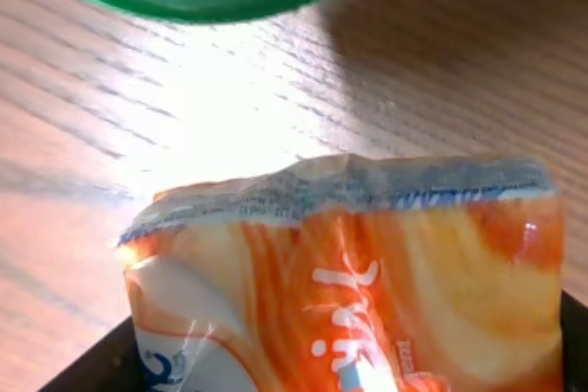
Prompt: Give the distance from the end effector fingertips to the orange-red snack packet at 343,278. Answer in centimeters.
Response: 3.3cm in a straight line.

